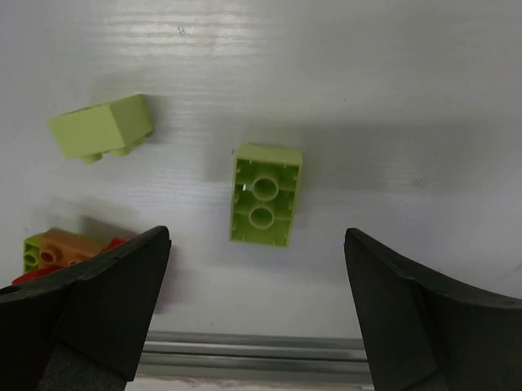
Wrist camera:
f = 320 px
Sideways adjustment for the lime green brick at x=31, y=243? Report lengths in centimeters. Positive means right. -13.2
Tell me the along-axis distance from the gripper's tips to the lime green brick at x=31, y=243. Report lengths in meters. 0.013
